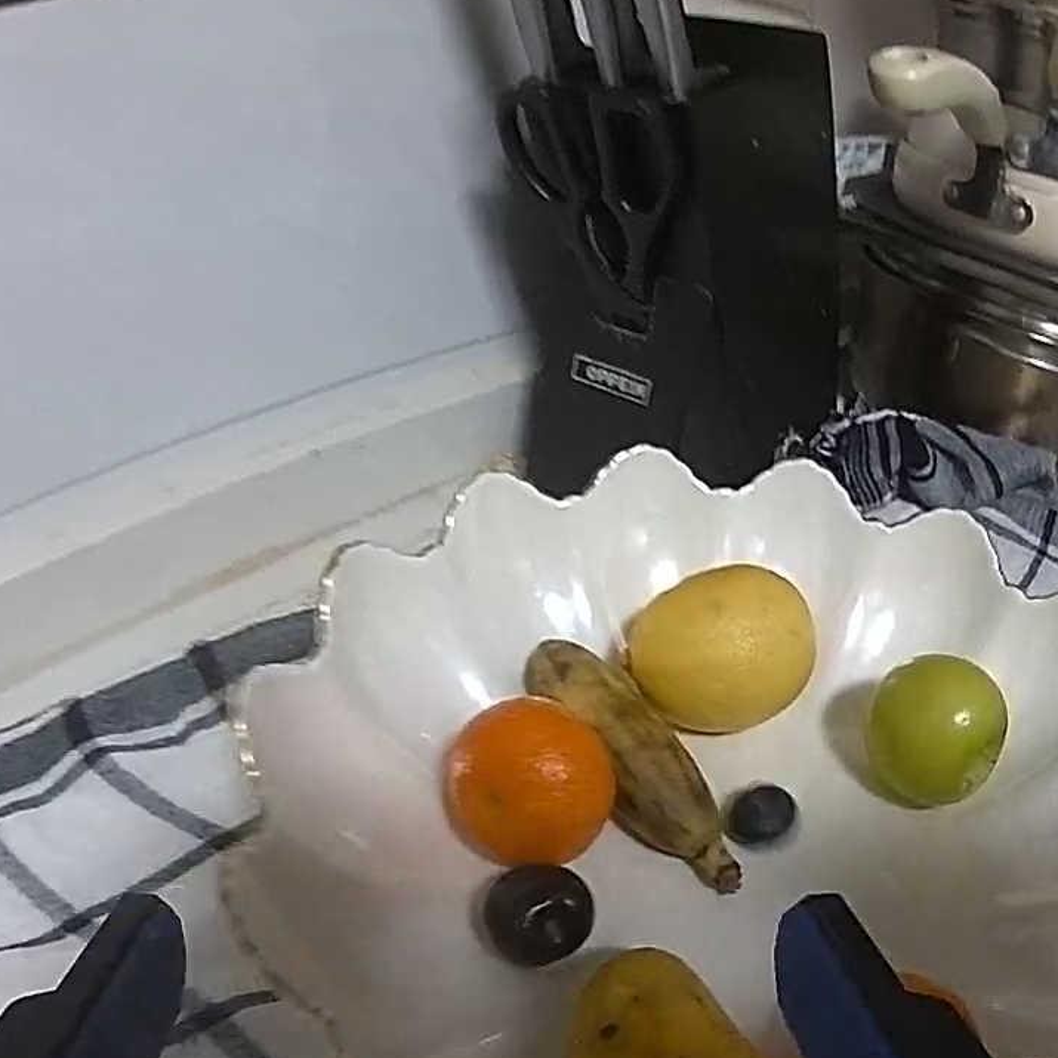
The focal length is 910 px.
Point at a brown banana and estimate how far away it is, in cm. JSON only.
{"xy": [647, 762], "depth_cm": 26.2}
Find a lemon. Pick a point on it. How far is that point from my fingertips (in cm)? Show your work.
Where the fingertips would meet: pixel (477, 901), depth ≈ 13.1 cm
Lemon: pixel (721, 647), depth ≈ 27.6 cm
Ahead = object depth − fingertip depth = 27.6 − 13.1 = 14.5 cm
Right of the fingertips ≈ 7.5 cm
Down from the fingertips ≈ -4.0 cm
Total distance = √(ahead² + right² + down²) = √(14.5² + 7.5² + (-4.0)²) = 16.8 cm
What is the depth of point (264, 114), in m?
0.296
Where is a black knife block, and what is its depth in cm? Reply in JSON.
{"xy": [676, 252], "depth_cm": 33.0}
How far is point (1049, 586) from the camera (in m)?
0.384
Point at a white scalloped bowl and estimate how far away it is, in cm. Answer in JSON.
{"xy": [1054, 962], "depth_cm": 22.0}
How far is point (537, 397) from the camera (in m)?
0.421
